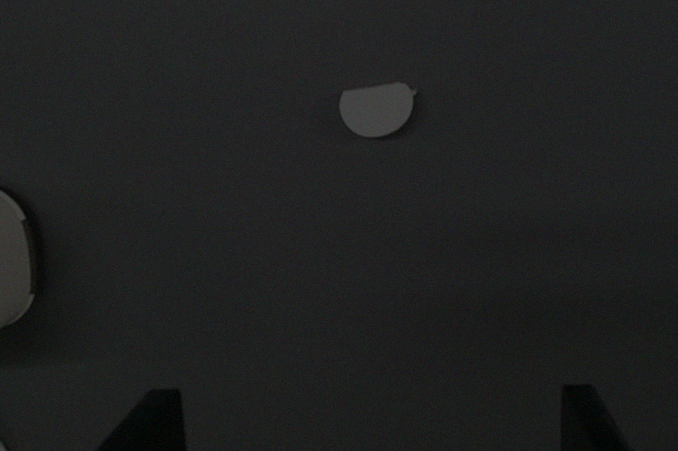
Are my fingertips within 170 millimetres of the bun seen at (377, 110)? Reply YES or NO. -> NO
